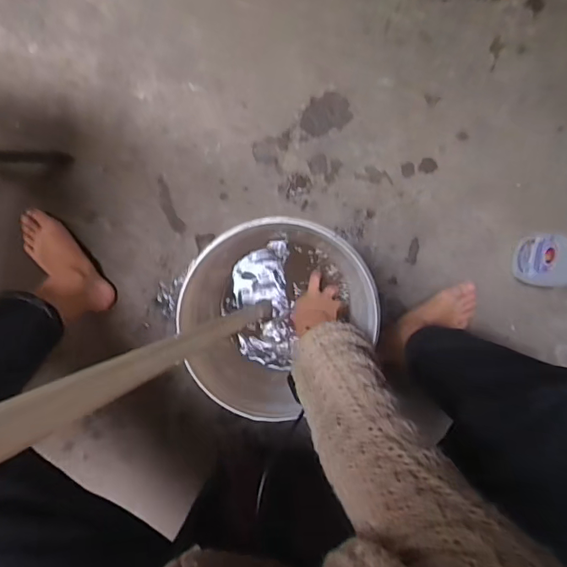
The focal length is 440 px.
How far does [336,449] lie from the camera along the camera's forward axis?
15.10 inches

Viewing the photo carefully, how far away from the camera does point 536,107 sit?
0.748 m

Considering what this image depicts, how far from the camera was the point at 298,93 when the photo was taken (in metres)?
0.805

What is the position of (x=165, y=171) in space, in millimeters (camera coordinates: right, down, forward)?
(-219, -212, 827)

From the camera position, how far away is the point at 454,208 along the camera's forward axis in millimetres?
779

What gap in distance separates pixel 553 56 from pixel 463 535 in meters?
0.868

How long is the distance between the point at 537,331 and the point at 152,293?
0.715 metres

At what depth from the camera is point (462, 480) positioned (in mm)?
319

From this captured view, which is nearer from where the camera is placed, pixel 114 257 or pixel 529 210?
pixel 529 210

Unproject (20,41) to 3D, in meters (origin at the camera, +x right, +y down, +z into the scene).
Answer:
(-0.492, -0.457, 0.827)

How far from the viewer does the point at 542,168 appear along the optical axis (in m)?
0.730

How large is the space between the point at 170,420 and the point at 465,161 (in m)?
0.729

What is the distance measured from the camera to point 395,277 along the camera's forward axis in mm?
820

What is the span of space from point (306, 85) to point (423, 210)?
0.327m

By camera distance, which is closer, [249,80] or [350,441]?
[350,441]

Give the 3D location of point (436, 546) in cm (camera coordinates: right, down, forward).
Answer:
(8.9, 15.1, 26.1)

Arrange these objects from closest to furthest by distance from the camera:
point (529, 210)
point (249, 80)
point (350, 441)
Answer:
point (350, 441), point (529, 210), point (249, 80)

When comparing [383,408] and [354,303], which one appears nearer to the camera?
[383,408]

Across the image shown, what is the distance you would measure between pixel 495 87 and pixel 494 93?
12 mm

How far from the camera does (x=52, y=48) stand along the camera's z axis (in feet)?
2.715

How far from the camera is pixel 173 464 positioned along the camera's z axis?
2.772 ft

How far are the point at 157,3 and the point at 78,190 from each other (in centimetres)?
38.5

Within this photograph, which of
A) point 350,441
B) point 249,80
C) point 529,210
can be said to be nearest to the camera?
point 350,441
